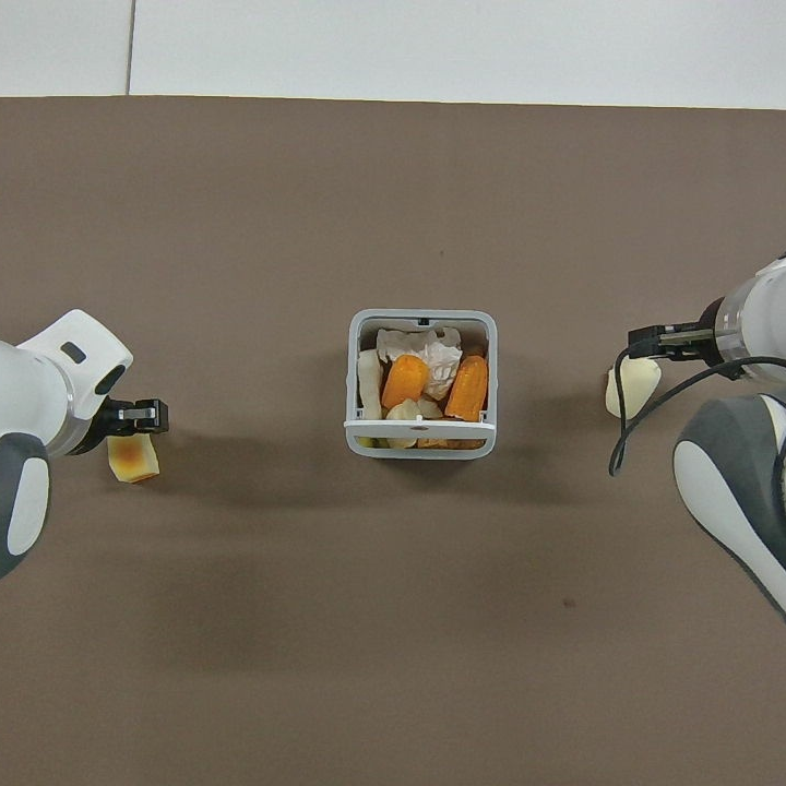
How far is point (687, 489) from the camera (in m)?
0.509
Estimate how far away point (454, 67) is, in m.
0.940
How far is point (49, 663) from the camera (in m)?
0.822
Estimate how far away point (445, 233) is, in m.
0.905
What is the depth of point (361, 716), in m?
0.827
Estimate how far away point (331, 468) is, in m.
0.865
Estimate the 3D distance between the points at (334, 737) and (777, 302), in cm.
64.2
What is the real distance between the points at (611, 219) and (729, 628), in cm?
49.9
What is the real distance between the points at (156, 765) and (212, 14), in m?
0.895
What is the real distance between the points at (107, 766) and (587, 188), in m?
0.862
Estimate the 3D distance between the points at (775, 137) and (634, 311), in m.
0.288
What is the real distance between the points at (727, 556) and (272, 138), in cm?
73.8
